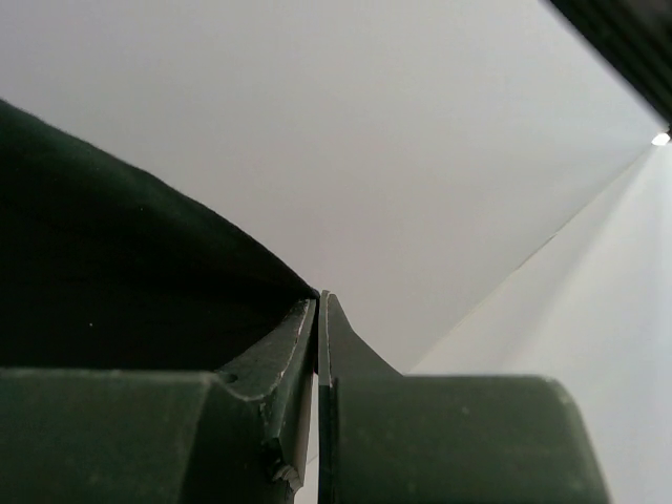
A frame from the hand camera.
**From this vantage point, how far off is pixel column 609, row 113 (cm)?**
52.2 centimetres

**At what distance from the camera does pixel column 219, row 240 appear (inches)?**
6.7 inches

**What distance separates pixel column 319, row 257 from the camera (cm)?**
59.4 centimetres

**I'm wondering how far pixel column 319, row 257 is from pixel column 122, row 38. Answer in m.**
0.386 metres

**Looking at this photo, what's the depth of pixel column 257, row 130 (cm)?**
54.9 centimetres

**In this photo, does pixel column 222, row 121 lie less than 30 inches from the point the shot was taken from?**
Yep

